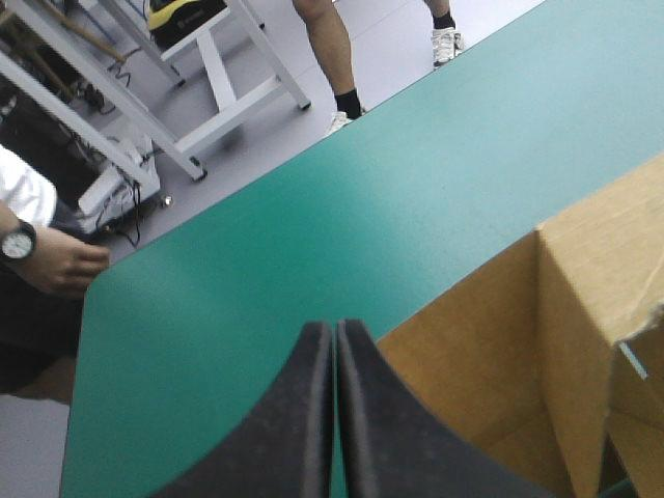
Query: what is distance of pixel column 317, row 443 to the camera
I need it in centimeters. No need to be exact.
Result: 7 centimeters
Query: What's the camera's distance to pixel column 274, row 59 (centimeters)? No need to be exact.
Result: 243 centimeters
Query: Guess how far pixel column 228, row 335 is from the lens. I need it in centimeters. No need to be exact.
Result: 56 centimeters
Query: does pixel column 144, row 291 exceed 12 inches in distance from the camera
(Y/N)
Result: Y
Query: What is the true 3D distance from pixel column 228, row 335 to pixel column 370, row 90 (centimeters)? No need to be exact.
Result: 195 centimeters
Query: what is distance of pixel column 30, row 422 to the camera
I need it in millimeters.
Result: 2077 millimeters
